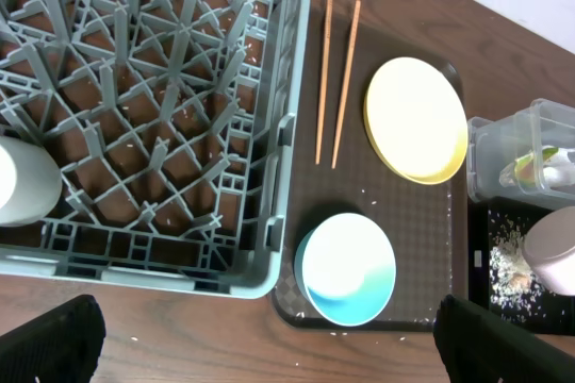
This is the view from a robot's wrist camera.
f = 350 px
**Which horizontal side of the light-blue bowl at pixel [350, 310] does the robot's hand occupy in the photo?**
left

**In what sideways direction, relative to this photo, does the black tray at pixel [419, 212] have to be moved to line up with the gripper?**
left

**Relative to the photo, should the black tray at pixel [419, 212] be pushed down or up so it arrives at the light-blue bowl at pixel [350, 310]?**
down

